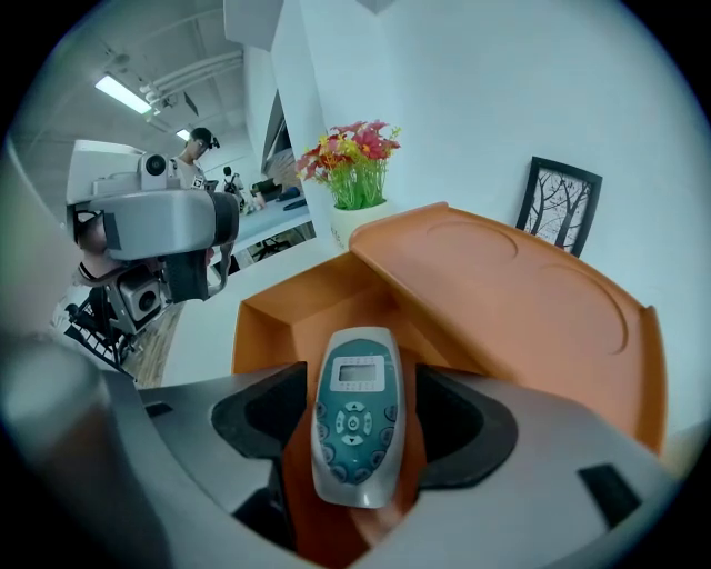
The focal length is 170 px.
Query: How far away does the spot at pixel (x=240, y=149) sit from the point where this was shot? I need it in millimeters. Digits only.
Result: 3433
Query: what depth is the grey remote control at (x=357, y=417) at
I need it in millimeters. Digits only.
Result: 70
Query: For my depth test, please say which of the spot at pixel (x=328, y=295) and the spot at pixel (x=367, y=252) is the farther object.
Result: spot at pixel (x=328, y=295)
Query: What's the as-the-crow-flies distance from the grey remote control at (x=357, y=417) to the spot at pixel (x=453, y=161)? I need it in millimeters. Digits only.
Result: 425
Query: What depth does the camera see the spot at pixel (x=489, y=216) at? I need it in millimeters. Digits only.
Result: 265
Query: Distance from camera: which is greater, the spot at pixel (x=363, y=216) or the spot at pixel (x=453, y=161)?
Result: spot at pixel (x=453, y=161)
